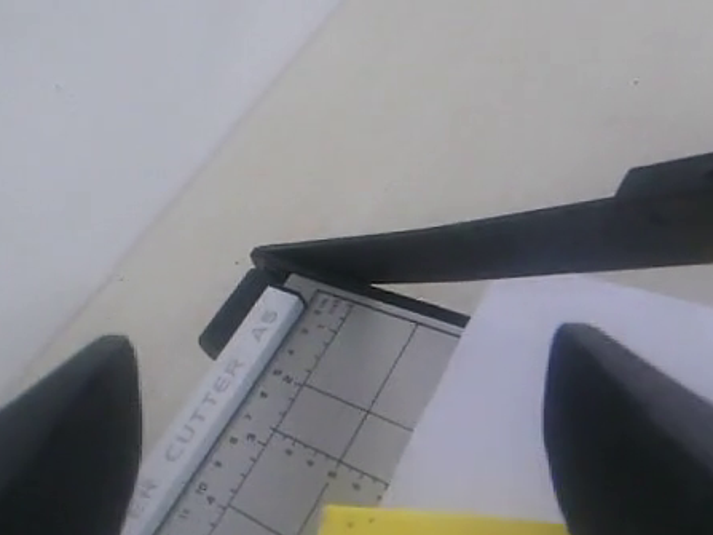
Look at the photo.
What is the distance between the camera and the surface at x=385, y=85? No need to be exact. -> The z-distance from the camera to the surface at x=385, y=85 is 0.46 m.
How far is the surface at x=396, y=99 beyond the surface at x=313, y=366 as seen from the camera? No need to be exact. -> How much farther the surface at x=396, y=99 is than the surface at x=313, y=366 from the camera: 0.14 m.
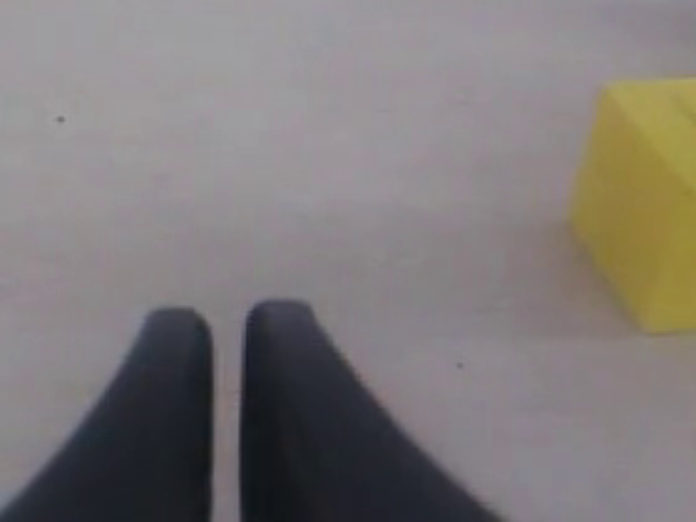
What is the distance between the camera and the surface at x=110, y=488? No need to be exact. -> The z-distance from the camera to the surface at x=110, y=488 is 0.08 m.
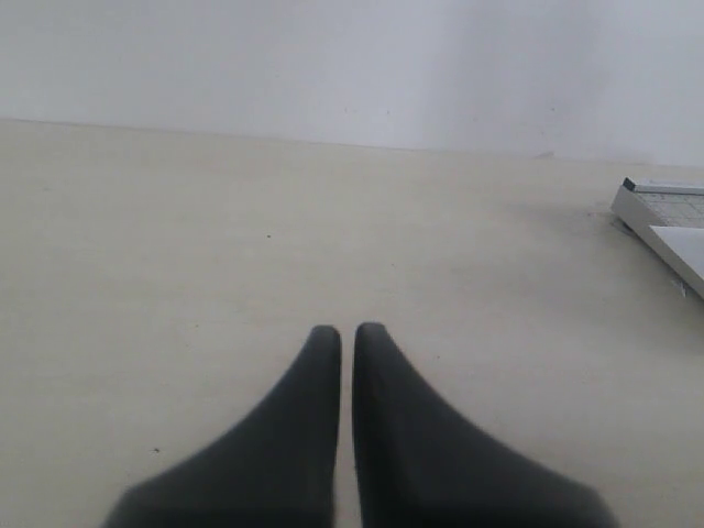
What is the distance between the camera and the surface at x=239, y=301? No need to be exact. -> The z-distance from the camera to the surface at x=239, y=301 is 0.41 m.
